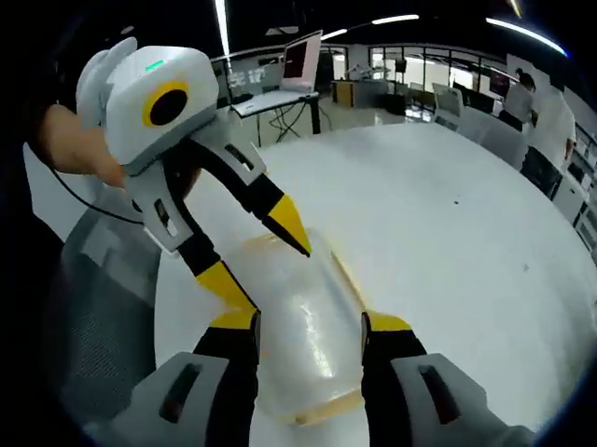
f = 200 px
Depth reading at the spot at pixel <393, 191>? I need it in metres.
0.368
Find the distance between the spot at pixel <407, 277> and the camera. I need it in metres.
0.231
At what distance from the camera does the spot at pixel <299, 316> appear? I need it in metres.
0.214
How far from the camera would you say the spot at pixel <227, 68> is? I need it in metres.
3.515
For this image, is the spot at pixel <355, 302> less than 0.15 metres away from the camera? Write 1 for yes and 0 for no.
0
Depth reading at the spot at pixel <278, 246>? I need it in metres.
0.294
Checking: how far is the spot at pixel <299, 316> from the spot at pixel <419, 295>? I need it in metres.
0.151
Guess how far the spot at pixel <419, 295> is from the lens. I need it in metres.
0.209
